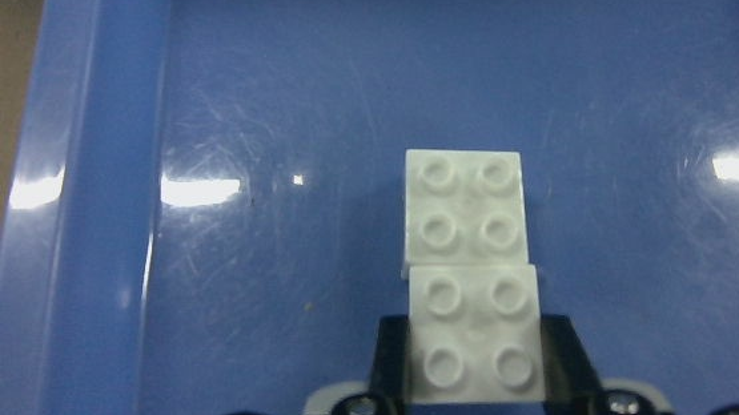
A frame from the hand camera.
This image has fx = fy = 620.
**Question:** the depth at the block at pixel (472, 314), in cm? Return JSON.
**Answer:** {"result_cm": 14.8}

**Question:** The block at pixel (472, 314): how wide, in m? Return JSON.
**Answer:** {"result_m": 0.030}

